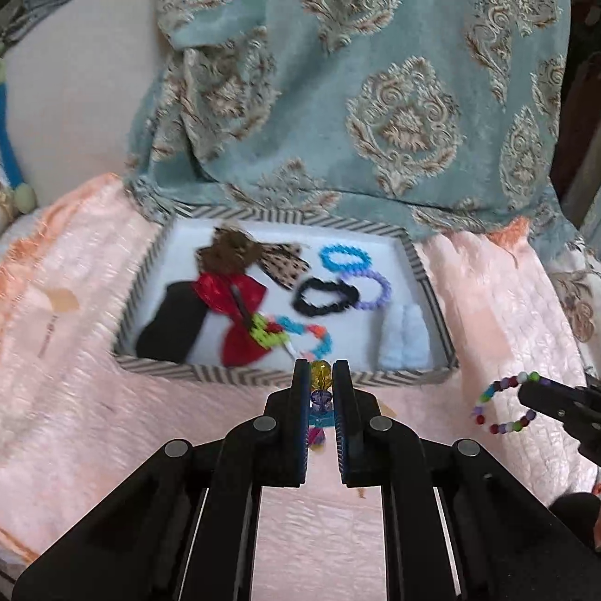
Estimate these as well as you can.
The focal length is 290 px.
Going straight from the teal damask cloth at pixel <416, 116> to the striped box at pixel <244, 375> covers 46.4 cm.
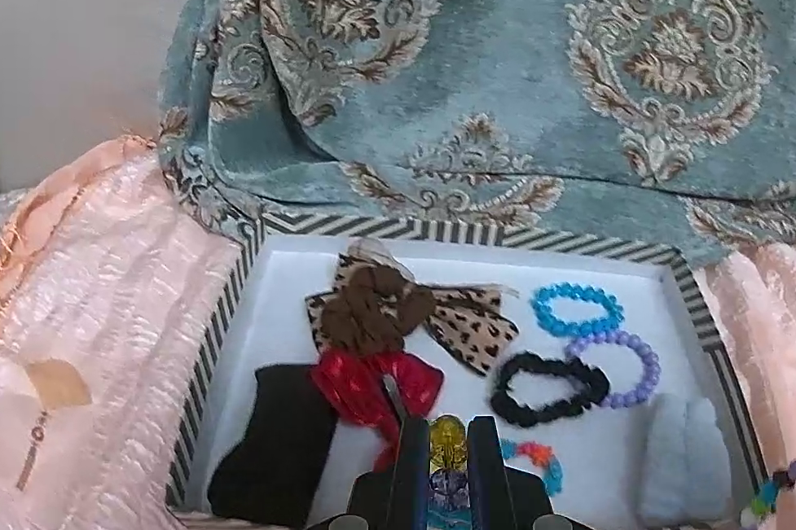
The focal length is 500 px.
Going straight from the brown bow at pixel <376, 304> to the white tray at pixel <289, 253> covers 10.7 cm.
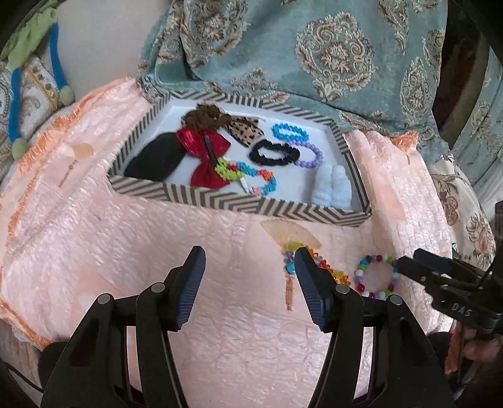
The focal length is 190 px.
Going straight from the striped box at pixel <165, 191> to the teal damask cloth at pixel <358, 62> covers 50.5 cm.
